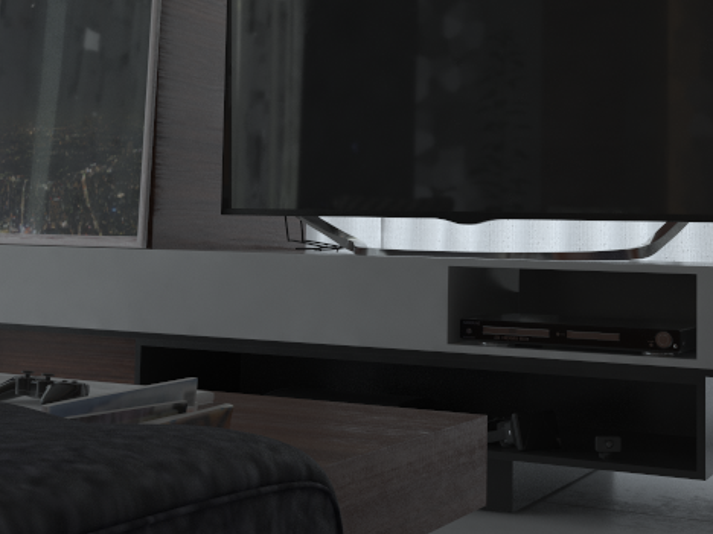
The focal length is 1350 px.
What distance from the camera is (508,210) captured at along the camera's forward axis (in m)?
2.90

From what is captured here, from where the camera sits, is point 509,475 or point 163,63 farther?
point 163,63

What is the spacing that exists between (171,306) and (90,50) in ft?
2.15

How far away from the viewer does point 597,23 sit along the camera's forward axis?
9.24ft

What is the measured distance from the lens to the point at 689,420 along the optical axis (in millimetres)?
3010

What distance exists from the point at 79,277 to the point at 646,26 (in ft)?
4.55

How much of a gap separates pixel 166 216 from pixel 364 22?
65 cm

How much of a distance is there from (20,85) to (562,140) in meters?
1.32

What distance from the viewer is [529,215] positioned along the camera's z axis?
9.44ft

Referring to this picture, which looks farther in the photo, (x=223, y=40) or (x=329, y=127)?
(x=223, y=40)

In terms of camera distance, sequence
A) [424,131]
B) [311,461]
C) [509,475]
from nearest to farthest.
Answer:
[311,461]
[509,475]
[424,131]

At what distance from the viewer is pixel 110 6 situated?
3.13 meters

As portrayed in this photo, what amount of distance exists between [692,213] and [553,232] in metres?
1.55

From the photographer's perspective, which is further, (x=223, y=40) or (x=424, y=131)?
(x=223, y=40)

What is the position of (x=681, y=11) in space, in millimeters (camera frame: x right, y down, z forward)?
(660, -521, 2745)

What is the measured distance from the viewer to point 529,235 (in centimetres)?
427

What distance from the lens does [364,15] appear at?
3037mm

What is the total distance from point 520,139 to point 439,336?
0.47m

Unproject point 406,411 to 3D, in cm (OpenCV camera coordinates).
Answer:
(6, 16, 156)

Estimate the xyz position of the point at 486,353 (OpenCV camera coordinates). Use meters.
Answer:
(0.26, 0.17, 2.71)

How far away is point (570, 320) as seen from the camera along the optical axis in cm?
281

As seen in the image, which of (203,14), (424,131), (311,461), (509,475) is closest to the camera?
(311,461)

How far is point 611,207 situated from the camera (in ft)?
9.22
